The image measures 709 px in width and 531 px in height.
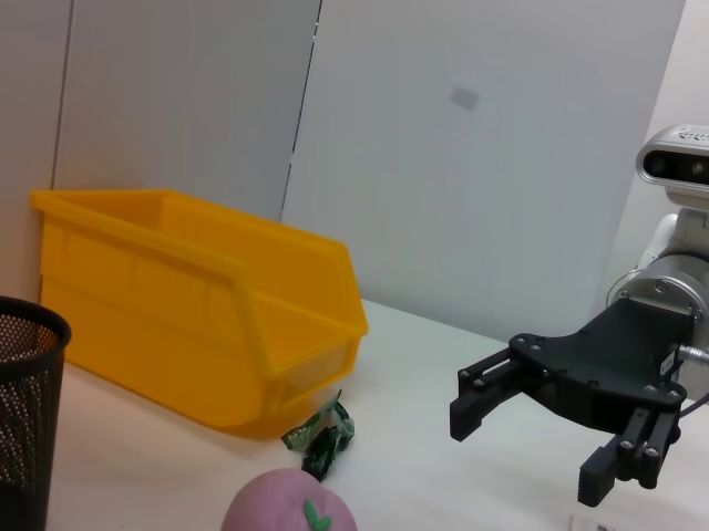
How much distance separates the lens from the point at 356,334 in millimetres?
507

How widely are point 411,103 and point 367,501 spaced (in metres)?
0.523

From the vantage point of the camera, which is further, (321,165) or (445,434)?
(321,165)

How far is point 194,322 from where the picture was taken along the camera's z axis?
1.412 feet

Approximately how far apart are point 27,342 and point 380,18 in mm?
609

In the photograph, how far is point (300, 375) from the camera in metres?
0.444

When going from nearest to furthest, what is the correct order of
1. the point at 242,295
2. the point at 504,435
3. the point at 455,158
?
the point at 242,295 < the point at 504,435 < the point at 455,158

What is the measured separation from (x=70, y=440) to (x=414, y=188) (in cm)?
51.9

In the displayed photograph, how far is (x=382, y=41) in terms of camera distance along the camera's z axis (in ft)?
2.622

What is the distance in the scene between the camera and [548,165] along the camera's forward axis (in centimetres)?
76.8

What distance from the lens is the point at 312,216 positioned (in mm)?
858

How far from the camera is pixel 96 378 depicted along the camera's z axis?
484 mm

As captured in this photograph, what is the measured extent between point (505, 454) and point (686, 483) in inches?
5.69

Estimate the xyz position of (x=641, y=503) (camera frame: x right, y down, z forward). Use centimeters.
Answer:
(20.6, 16.5, 47.6)

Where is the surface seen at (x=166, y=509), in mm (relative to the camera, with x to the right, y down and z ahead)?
(-95, 127, 359)

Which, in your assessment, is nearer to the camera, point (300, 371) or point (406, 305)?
point (300, 371)

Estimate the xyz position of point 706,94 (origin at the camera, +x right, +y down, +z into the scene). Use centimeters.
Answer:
(51.6, -25.1, 98.0)

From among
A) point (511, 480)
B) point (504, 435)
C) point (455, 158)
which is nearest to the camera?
point (511, 480)

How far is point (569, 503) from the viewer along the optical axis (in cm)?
45.3

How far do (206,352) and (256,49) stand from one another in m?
0.390

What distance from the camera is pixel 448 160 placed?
0.798 metres

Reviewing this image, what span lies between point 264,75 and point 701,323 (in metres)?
0.515

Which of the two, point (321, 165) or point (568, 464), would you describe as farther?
point (321, 165)
